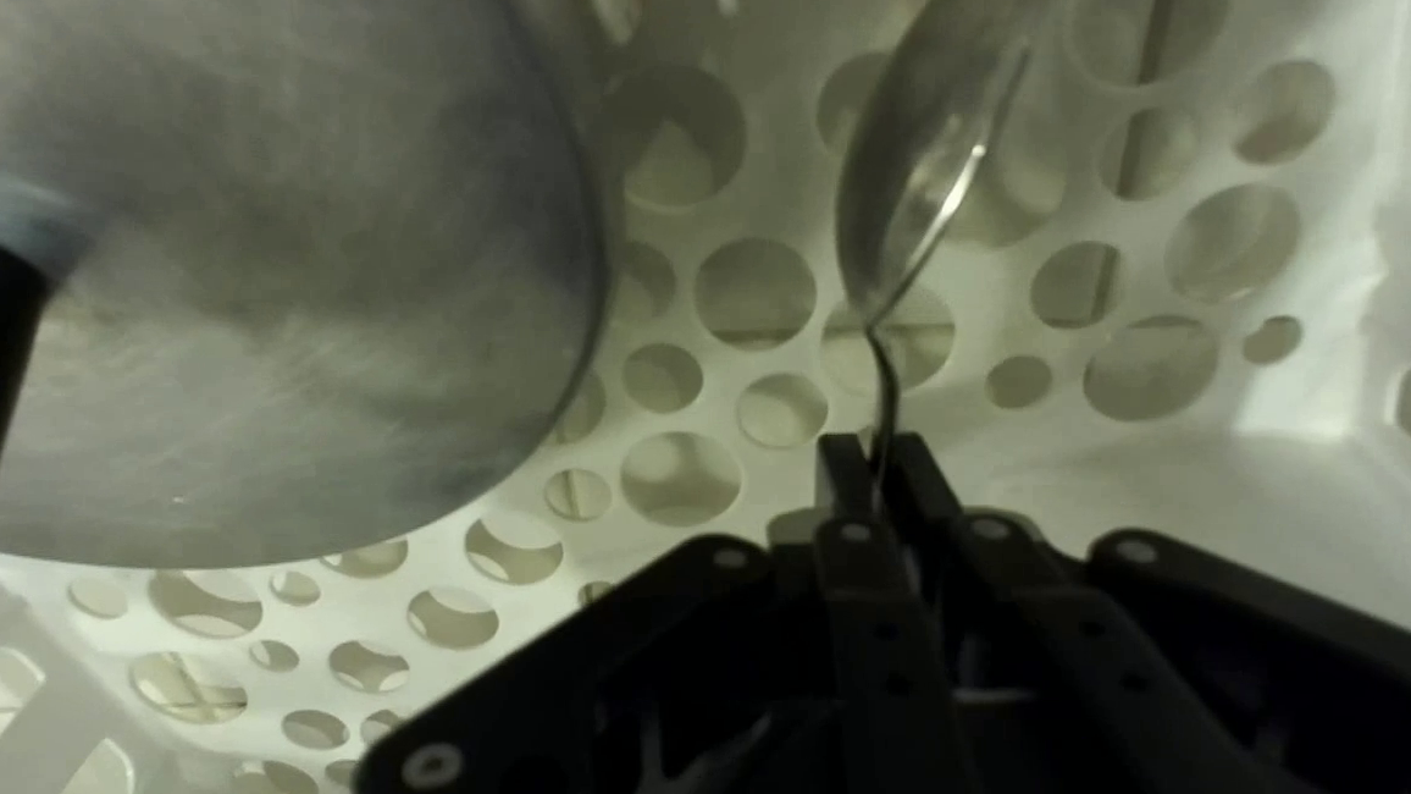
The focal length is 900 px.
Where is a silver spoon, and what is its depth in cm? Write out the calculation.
Pixel: (938, 138)
Endpoints: (843, 164), (959, 207)
Span in the image = √((959 - 843)² + (207 - 164)²) = 124 px
True span ≈ 2.0 cm
Distance from the camera = focal length · true span / span in the image = 900 · 2.0 / 124 = 14.5 cm
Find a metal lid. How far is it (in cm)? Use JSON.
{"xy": [294, 303], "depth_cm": 12.3}
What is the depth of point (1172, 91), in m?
0.140
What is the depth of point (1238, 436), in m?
0.174
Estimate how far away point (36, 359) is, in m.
0.128
